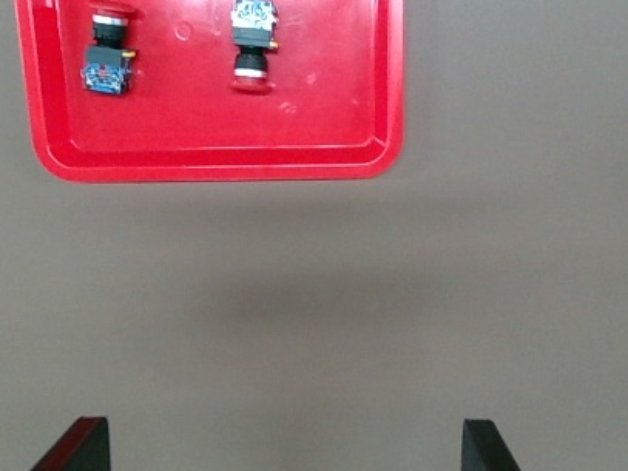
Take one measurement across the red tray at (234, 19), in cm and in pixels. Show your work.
Physical size ≈ 33.3 cm
Opposite edges: (17, 23), (403, 17)
Size in the image = sqrt((403 - 17)^2 + (23 - 17)^2) = 386 px
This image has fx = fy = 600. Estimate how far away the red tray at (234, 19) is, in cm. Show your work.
Distance = focal length * physical size / size in the image = 600 * 33.3 / 386 = 51.8 cm
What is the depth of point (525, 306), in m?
0.602
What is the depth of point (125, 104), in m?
0.554
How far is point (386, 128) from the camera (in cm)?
53.8
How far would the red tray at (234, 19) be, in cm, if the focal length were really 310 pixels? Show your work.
Distance = focal length * physical size / size in the image = 310 * 33.3 / 386 = 26.7 cm
